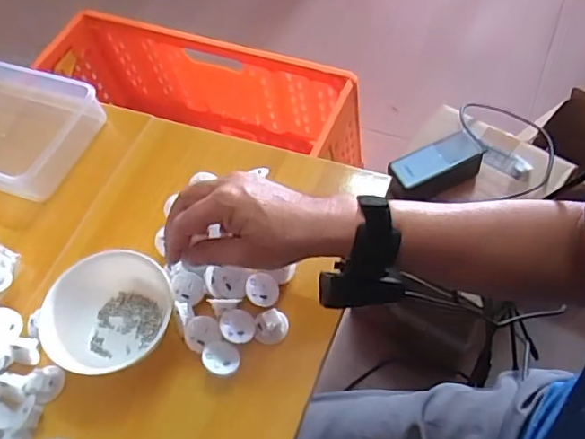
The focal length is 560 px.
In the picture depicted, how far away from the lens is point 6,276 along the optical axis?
1.825ft

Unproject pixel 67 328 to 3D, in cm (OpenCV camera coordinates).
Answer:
(-20.8, 10.1, 53.7)

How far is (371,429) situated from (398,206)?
23.4 centimetres

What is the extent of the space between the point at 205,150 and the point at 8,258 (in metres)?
0.24

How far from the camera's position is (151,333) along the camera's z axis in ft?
1.76

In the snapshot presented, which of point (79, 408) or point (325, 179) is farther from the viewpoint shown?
point (325, 179)

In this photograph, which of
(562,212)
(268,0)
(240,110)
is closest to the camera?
(562,212)

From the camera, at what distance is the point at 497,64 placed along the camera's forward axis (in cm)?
161.9

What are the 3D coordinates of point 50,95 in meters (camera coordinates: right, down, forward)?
(-0.298, -0.153, 0.717)

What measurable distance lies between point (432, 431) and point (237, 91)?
0.79m

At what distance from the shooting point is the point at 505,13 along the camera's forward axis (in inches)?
60.51

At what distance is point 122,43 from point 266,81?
0.32 m

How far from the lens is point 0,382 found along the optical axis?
514 mm

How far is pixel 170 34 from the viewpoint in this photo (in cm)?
105.1

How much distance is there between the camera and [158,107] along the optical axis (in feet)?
4.25

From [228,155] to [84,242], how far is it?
186 mm

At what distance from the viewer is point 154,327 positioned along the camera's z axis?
54.1 centimetres

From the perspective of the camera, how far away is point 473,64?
163.2 centimetres

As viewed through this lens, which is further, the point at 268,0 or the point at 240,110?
the point at 268,0

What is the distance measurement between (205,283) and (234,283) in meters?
0.03

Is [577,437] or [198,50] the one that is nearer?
[577,437]

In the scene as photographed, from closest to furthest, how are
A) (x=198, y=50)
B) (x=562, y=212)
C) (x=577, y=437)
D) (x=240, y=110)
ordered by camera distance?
(x=577, y=437), (x=562, y=212), (x=198, y=50), (x=240, y=110)

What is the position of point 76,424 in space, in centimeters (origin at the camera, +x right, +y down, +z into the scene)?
(-18.9, 18.0, 50.6)
